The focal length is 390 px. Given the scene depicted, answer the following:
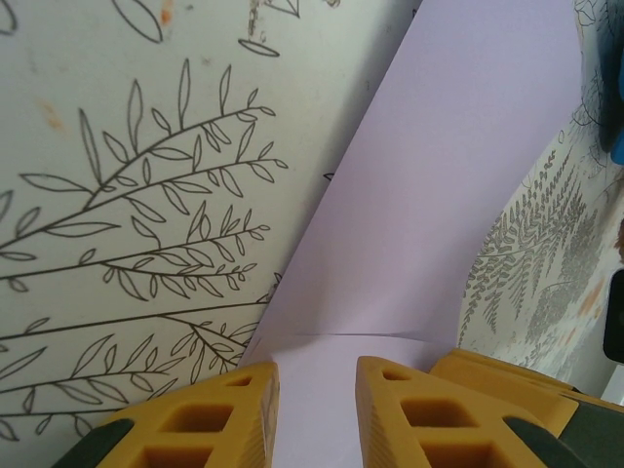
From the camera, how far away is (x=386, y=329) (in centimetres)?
12.3

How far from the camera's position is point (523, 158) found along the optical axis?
0.491 ft

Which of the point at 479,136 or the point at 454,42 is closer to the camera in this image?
the point at 454,42

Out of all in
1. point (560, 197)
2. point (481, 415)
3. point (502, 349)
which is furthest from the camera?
point (502, 349)

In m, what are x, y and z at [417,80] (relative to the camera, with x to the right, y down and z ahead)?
(0.026, -0.037, 0.091)

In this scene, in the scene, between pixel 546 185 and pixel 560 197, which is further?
pixel 560 197

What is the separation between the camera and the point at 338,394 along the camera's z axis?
11.7 cm

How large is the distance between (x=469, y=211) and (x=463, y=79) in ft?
0.156

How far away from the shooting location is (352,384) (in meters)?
0.120

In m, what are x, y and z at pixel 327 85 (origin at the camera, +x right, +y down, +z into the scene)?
(0.004, -0.029, 0.074)

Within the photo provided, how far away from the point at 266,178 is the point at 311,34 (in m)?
0.027

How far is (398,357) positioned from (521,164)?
89 millimetres

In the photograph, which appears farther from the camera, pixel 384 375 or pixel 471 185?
pixel 471 185

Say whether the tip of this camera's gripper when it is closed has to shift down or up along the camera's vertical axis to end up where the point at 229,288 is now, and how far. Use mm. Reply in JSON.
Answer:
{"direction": "up", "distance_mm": 24}

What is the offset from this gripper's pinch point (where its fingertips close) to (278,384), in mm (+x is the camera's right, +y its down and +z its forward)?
(-9, 3, 2)

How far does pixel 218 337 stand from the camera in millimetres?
78

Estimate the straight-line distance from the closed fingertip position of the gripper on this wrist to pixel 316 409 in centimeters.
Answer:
2.5

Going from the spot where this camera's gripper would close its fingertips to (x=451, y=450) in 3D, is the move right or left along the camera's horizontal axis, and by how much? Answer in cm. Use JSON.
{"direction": "right", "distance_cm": 2.0}

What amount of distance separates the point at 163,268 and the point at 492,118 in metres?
0.111

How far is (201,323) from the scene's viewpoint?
7.4 centimetres

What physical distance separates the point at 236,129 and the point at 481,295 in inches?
5.79

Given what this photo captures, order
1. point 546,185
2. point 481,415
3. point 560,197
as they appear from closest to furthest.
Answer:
point 481,415 < point 546,185 < point 560,197

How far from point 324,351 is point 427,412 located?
0.123ft

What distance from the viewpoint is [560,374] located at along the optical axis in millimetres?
442

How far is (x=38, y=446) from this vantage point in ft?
0.200

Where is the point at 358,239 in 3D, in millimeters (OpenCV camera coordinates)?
(13, 1, 98)

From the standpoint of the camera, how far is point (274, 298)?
0.278 feet
